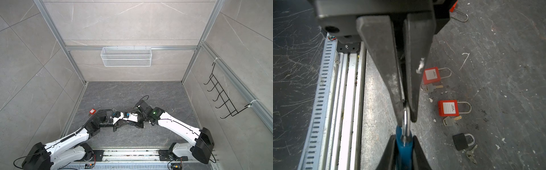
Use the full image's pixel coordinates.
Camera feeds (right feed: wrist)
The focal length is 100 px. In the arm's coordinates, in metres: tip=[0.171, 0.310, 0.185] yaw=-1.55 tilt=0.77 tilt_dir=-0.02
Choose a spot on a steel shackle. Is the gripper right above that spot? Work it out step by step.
Steel shackle: at (406, 116)
Spot straight below the gripper: (402, 139)
Gap right in the image ≈ 0.002 m
Gap up in the image ≈ 0.021 m
Image right, in the arm's axes = (cos(yaw), sin(yaw)) = (cos(-1.55), sin(-1.55)) = (0.021, -1.000)
Image up, in the arm's axes = (-sin(yaw), cos(yaw)) = (1.000, 0.021)
Move = gap right × image right + gap up × image up = 0.002 × (0.021, -1.000) + 0.021 × (1.000, 0.021) = (0.021, -0.002) m
Target = tip + move = (0.171, 0.310) + (0.021, -0.002) = (0.192, 0.308) m
Length of the move = √(0.021² + (-0.002)²) = 0.021 m
Lined up (within 0.02 m)? 0.021 ≥ 0.02, so no
